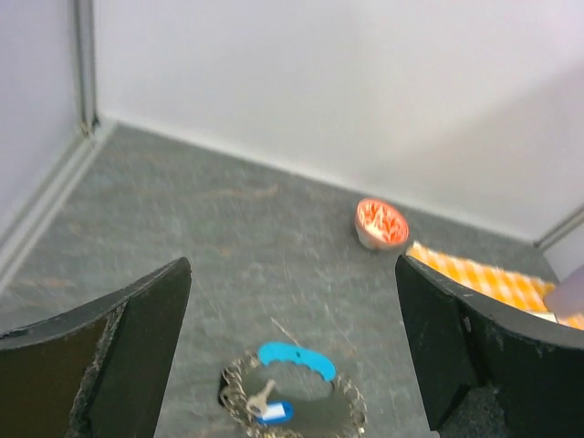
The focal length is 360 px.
Can you tell how far the spot at pixel [224, 404] is from the camera (millimetres)? Answer in JSON. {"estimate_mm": 439}
If I'm looking through this camera, how far away is the spot at pixel [284, 91] (millimetres)? Answer in JSON. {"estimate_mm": 701}
The spot at pixel [547, 50] closer than the spot at pixel [188, 418]? Answer in JSON. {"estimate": false}
